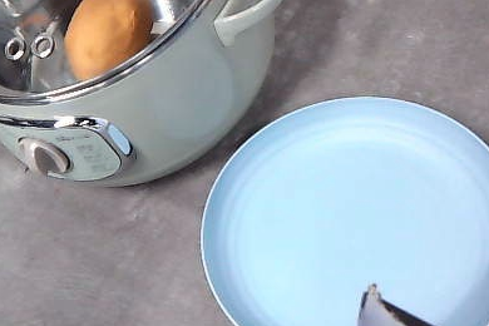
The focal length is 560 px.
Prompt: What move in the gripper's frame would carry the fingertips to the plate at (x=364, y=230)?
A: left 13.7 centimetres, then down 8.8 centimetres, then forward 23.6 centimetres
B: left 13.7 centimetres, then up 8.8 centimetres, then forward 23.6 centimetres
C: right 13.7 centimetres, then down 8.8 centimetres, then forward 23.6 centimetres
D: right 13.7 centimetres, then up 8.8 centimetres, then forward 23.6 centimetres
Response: C

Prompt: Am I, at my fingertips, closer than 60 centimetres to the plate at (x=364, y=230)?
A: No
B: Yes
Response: B

